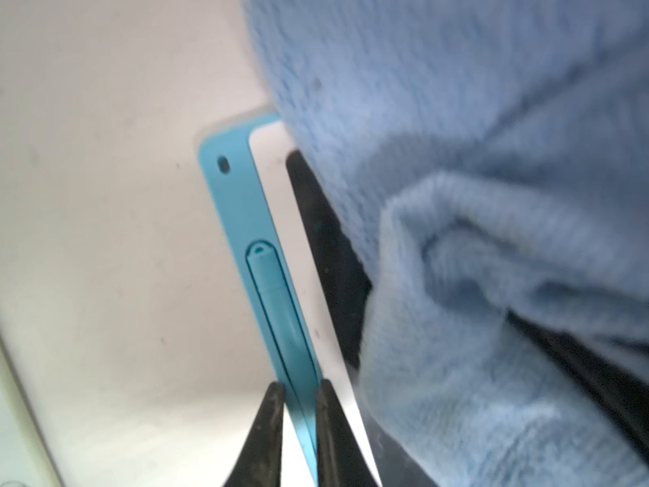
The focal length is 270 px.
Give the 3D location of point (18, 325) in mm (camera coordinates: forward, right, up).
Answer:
(72, -89, -22)

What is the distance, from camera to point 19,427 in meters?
0.078

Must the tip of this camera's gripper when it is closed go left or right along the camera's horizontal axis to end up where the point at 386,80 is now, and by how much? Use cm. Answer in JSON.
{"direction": "right", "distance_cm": 2.3}

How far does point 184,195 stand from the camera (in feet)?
0.231

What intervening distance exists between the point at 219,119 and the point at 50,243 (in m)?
0.057

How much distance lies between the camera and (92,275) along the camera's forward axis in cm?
7.1

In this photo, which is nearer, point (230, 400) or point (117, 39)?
point (117, 39)

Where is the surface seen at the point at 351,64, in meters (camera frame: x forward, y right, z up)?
(0.066, 0.006, 0.040)

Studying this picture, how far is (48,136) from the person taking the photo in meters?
0.063

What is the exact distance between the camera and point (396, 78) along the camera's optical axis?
0.221 ft

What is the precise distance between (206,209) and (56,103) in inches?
1.70

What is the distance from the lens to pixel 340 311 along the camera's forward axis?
3.10 inches

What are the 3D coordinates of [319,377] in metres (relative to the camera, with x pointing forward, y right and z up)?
(0.084, -0.002, -0.038)

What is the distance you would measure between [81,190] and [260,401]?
76mm

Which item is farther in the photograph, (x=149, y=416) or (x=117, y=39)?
(x=149, y=416)

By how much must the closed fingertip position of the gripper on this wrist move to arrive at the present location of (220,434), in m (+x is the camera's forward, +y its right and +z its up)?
(-0.010, -0.025, -0.008)

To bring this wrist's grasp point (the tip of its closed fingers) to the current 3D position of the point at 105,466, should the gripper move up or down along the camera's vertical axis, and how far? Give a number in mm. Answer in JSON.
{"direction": "down", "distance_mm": 19}

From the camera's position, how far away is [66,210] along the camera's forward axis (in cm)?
6.7

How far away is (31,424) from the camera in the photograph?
0.078 metres

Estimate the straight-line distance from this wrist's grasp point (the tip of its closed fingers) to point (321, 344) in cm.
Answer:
2.7

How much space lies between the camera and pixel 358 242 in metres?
0.073

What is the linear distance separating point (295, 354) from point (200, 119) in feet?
0.219

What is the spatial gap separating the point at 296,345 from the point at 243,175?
1.90 inches

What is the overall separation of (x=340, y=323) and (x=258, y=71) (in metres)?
0.067
